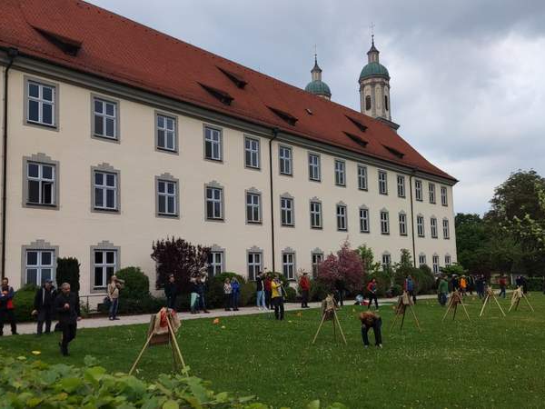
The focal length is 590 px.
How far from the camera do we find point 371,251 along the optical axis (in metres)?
41.3

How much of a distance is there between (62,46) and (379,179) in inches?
1021

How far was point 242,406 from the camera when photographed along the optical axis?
284 centimetres

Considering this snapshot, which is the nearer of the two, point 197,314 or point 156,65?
point 197,314

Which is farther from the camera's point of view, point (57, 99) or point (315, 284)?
point (315, 284)

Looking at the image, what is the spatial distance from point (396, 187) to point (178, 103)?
74.8 ft

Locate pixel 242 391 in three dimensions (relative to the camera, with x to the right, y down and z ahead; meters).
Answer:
(-0.45, 2.86, 8.99)

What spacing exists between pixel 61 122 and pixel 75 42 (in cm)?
386

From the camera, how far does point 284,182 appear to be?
1372 inches

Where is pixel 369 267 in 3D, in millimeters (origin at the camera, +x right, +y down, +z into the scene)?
(6343, 4139, 38459)

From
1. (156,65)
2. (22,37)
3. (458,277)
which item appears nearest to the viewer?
(22,37)

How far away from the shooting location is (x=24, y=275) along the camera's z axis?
862 inches

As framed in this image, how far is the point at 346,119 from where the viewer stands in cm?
4665

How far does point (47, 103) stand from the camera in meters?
23.5

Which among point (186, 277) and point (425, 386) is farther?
point (186, 277)

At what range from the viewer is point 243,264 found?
31.2 metres

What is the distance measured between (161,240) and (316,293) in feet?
35.6

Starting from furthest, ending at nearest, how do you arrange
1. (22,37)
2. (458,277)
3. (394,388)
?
(458,277)
(22,37)
(394,388)

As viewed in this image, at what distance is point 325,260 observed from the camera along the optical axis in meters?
34.5

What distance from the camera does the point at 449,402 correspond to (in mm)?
8324

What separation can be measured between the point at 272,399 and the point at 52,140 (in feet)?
59.4

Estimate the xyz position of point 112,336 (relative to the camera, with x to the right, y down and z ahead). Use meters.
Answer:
(-4.39, 3.62, 16.07)

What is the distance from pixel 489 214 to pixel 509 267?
24.3 feet
